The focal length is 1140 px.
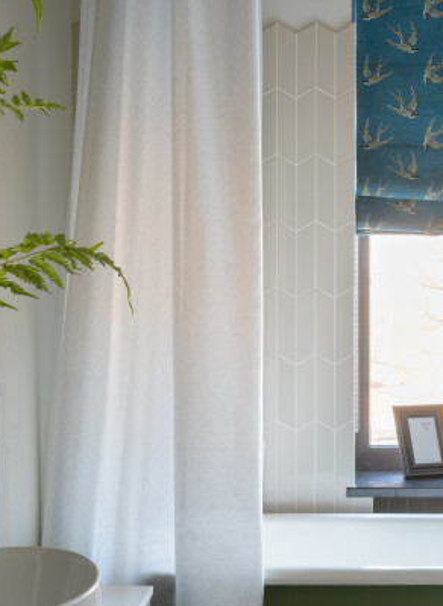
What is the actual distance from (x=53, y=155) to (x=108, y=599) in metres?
1.34

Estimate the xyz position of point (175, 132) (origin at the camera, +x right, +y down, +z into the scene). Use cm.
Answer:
(-11, -43, 289)

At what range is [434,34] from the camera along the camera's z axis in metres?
3.64

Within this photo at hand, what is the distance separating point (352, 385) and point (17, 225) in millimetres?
1232

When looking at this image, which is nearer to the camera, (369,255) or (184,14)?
(184,14)

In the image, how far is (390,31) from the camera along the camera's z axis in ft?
12.0

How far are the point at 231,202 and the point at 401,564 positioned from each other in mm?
1331

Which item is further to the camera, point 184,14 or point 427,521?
point 427,521

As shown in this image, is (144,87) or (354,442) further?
(354,442)

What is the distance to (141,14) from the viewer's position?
9.68ft

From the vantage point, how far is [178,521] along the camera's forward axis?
2894 millimetres

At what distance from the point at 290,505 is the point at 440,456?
1.68 feet

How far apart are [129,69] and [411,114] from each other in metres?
1.07

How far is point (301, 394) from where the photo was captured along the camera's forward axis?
3.60 metres

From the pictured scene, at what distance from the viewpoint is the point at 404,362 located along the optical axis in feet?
12.5

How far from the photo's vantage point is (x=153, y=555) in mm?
3000

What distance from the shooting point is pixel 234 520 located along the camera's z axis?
288 cm

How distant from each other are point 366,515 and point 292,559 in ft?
0.96

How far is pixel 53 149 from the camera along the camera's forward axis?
10.9ft

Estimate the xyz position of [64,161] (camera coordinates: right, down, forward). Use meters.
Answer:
(-0.46, -0.42, 3.43)

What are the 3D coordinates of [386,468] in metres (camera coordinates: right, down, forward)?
(0.55, 0.55, 3.77)
